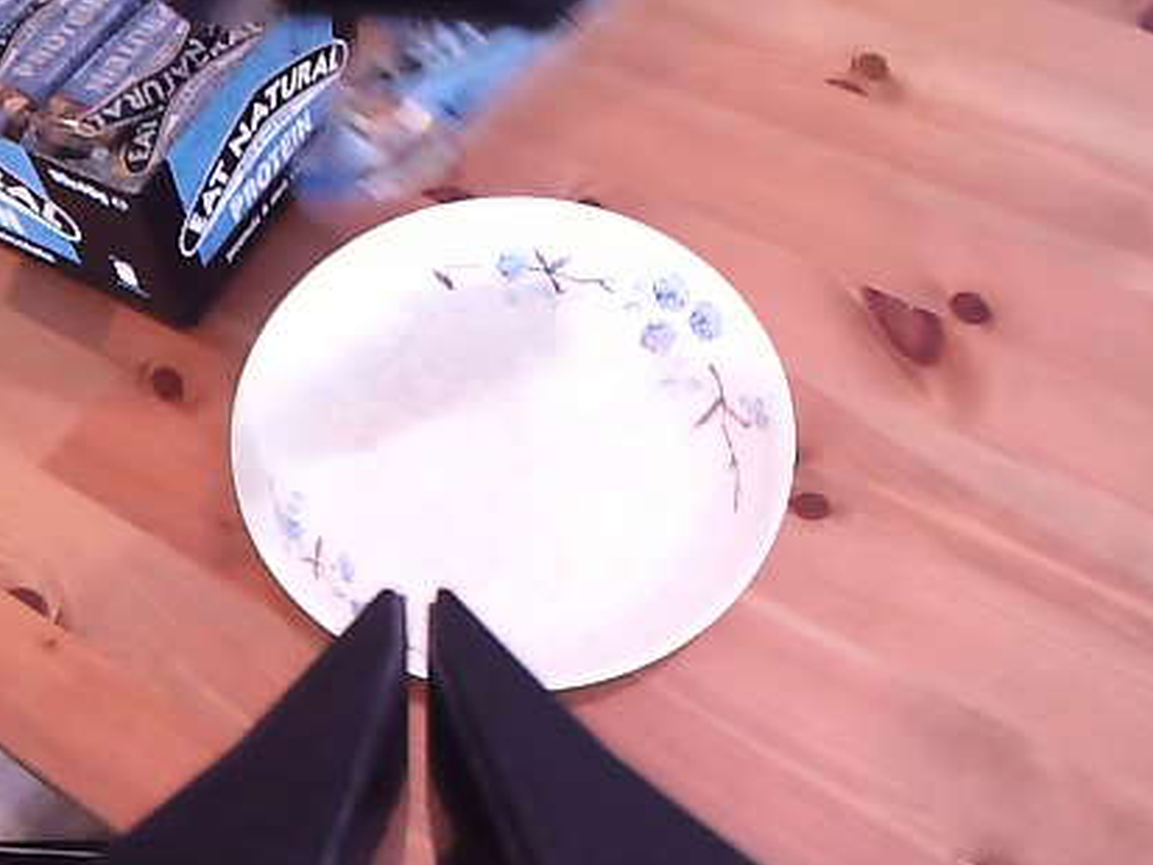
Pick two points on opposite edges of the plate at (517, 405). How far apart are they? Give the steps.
Actual size ≈ 19.2 cm
Opposite edges: (233, 411), (791, 468)
Size in pixels = √((791 - 233)² + (468 - 411)²) = 561 px
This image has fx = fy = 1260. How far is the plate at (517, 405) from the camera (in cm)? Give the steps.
Depth = focal length · actual size / size in pixels = 1260 · 19.2 / 561 = 43.1 cm
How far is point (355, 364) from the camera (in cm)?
48.2
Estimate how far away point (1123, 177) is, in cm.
51.6
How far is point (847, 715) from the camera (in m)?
0.412
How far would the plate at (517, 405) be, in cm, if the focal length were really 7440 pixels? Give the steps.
Depth = focal length · actual size / size in pixels = 7440 · 19.2 / 561 = 254.6 cm
